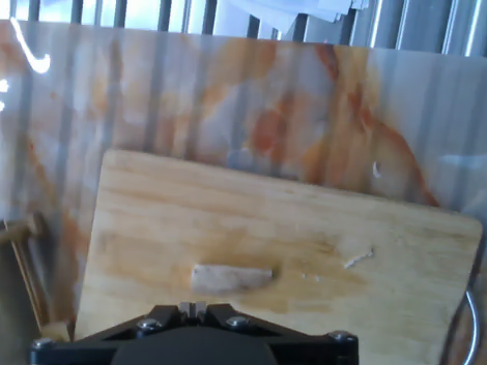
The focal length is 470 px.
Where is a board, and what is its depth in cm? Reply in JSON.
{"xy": [368, 254], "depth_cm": 41.7}
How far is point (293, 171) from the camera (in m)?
0.433
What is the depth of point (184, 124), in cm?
43.3
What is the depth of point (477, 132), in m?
0.424
